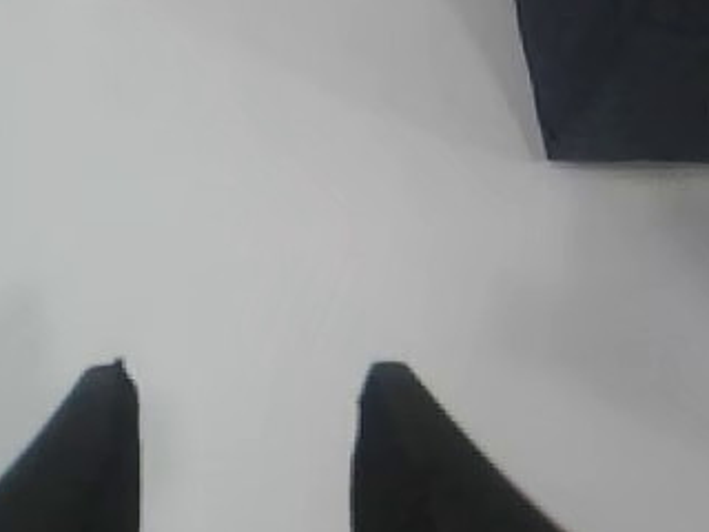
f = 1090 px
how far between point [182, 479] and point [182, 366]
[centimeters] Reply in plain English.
The distance of point [182, 479] from point [182, 366] is about 4.2cm.
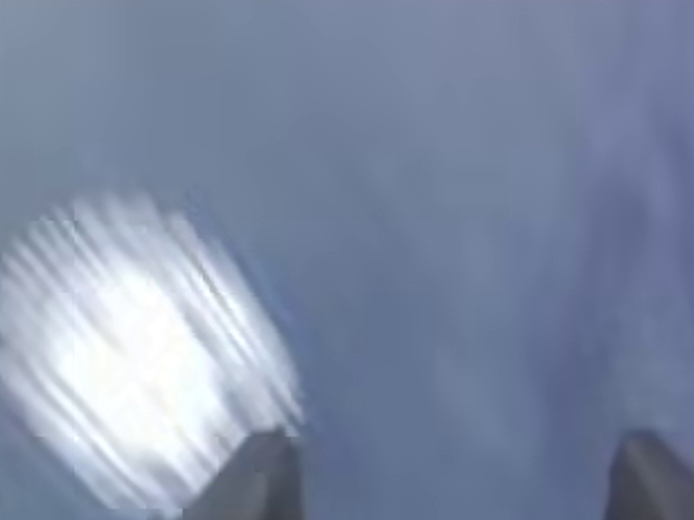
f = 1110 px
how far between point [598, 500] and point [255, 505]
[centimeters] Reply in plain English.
The distance of point [598, 500] from point [255, 505] is about 7.4cm.
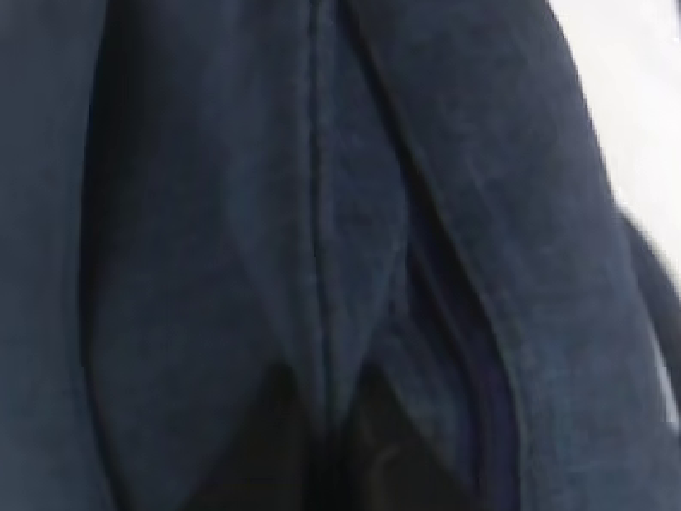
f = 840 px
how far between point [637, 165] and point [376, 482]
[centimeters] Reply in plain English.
The distance of point [637, 165] from point [376, 482] is about 35.8cm.
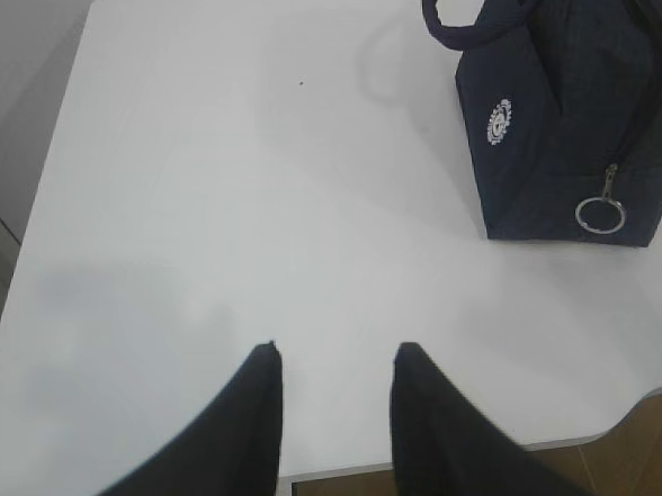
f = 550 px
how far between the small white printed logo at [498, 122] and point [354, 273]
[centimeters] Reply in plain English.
The distance of the small white printed logo at [498, 122] from point [354, 273] is about 16.5cm.
